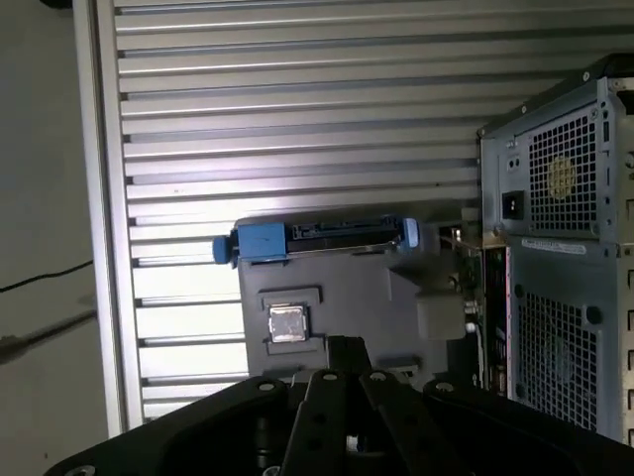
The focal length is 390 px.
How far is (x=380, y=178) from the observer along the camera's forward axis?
14.84 inches

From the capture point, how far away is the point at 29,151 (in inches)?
44.22

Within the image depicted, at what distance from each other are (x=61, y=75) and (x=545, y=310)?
4.366 feet

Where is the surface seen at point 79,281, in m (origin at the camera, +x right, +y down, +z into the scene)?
(-0.704, 0.114, 1.147)

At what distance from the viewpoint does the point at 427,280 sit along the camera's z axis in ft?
1.228

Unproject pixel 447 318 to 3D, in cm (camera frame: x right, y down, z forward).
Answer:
(7.9, 4.7, 23.8)

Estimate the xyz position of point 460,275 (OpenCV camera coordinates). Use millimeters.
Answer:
(120, 28, 330)

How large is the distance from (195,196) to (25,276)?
1.081 metres

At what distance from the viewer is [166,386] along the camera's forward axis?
15.09 inches

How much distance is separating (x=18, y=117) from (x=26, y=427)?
92.8 cm

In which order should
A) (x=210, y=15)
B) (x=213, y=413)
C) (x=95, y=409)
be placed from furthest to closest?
(x=95, y=409)
(x=210, y=15)
(x=213, y=413)

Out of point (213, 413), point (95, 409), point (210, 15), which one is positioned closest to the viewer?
point (213, 413)

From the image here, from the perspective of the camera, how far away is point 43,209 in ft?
3.714

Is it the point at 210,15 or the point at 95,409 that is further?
the point at 95,409

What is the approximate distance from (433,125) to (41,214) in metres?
1.193

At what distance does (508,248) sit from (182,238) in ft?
0.966

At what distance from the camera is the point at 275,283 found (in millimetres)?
371

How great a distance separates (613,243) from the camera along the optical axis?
21.2 cm

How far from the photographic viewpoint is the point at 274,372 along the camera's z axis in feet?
1.214

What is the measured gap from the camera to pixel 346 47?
1.219 ft

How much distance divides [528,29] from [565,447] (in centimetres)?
41.2

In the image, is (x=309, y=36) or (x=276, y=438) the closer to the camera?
(x=276, y=438)
